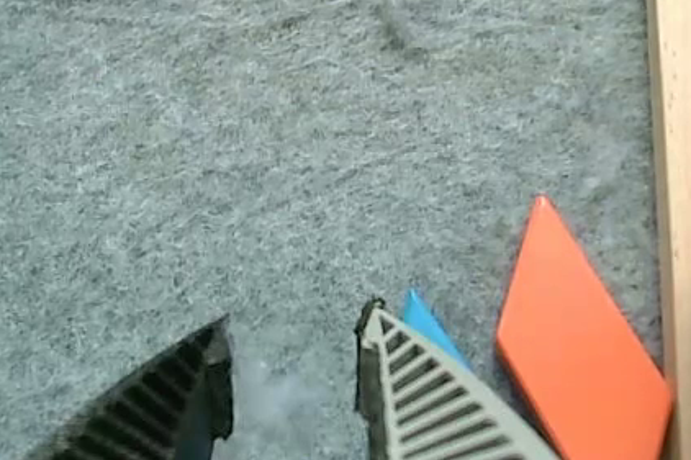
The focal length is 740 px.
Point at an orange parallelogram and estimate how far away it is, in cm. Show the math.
Pixel: (595, 390)
Edge pixels: (530, 405), (637, 337)
Size in pixels = sqrt((637 - 530)^2 + (405 - 337)^2) = 127 px
Actual size ≈ 2.5 cm
Distance = focal length * actual size / size in pixels = 740 * 2.5 / 127 = 14.6 cm
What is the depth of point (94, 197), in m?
0.191
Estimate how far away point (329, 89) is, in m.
0.188
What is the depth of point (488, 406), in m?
0.097
